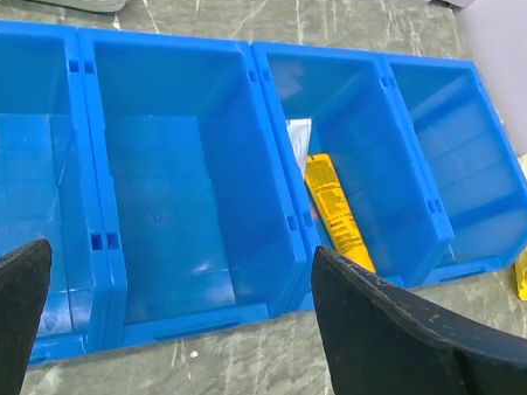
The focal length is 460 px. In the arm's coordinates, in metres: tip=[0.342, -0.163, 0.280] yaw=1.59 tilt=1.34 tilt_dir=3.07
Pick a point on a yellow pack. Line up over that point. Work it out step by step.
Yellow pack: at (323, 182)
Where the gripper would land: (84, 337)
Gap right in the picture ≈ 0.247 m
Gap up in the picture ≈ 0.189 m
Picture right, in the arm's axes = (cos(yaw), sin(yaw)) = (cos(1.59), sin(1.59)) = (-0.019, 1.000)
Picture up, in the arm's axes = (-sin(yaw), cos(yaw)) = (-1.000, -0.019)
Move = gap right × picture right + gap up × picture up = 0.247 × (-0.019, 1.000) + 0.189 × (-1.000, -0.019) = (-0.194, 0.243) m
Goal = tip + move = (0.342, -0.163) + (-0.194, 0.243) = (0.148, 0.080) m
Distance to move = √((-0.194)² + 0.243²) = 0.311 m
Already lined up (within 0.02 m)? 0.311 ≥ 0.02, so no
